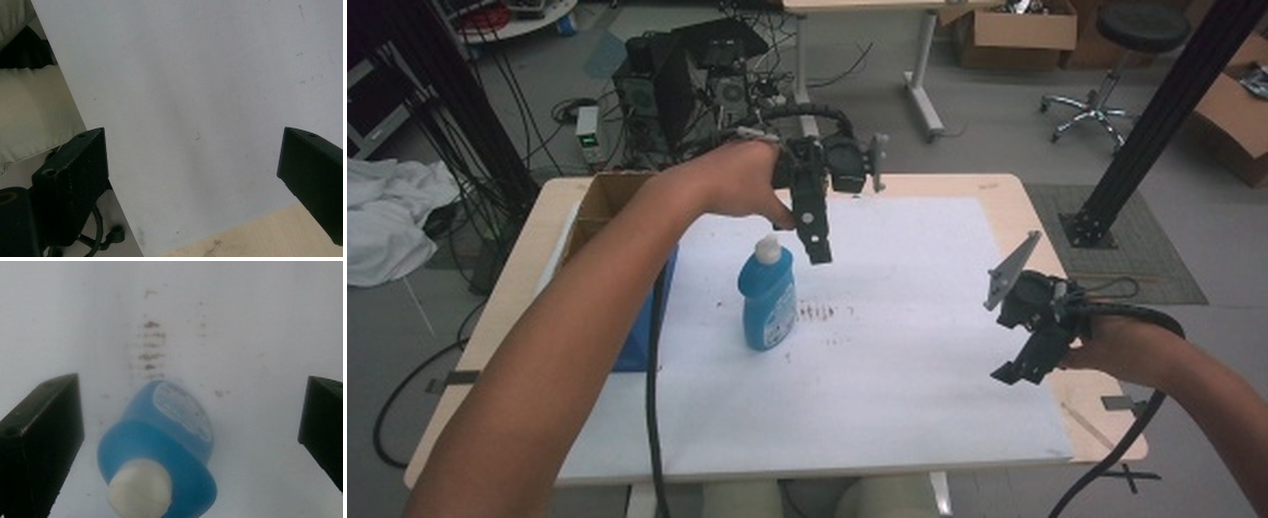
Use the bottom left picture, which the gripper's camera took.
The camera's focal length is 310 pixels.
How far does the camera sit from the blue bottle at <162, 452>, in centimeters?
17.9cm from the camera.

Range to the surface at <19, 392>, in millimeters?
Its depth is about 358mm.

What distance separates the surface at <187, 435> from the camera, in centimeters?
Roughly 22.1cm from the viewpoint.

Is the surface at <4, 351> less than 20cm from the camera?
No.

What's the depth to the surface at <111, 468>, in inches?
It's about 7.0in away.

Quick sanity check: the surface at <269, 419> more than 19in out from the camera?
No.

